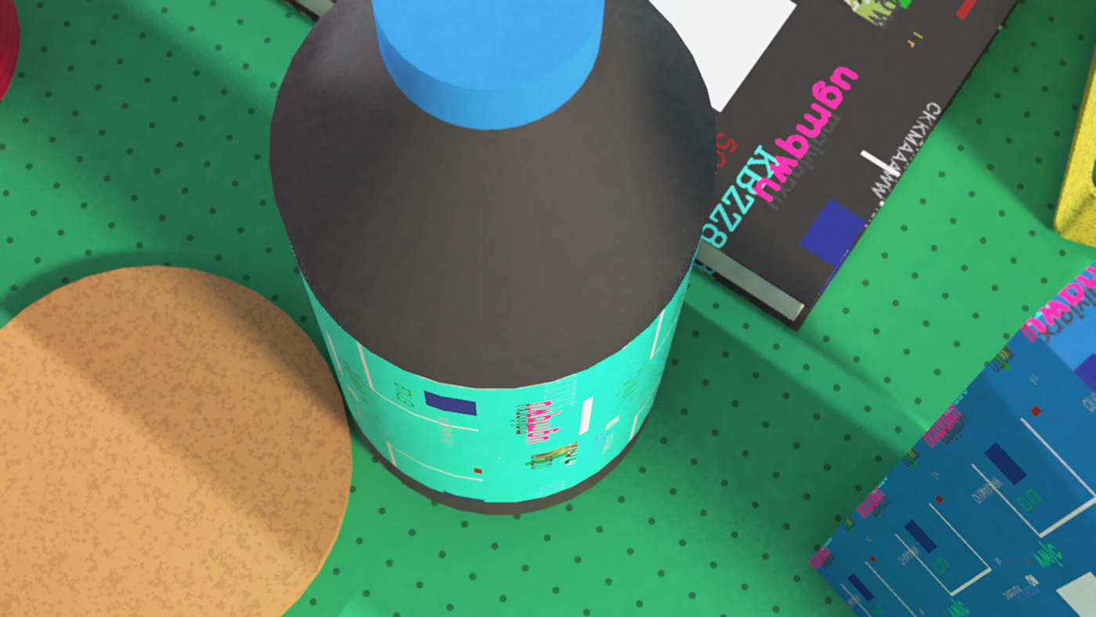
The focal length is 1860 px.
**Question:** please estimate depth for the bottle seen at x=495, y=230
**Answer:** 26.2 cm

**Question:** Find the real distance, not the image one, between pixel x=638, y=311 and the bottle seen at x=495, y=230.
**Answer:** 3.2 cm

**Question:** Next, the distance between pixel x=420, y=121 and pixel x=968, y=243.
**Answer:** 19.9 cm

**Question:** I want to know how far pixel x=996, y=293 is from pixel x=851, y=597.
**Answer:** 7.9 cm

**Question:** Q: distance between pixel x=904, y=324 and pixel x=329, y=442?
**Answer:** 12.9 cm

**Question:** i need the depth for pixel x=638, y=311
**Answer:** 28.3 cm

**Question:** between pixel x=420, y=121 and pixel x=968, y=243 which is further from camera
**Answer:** pixel x=968, y=243

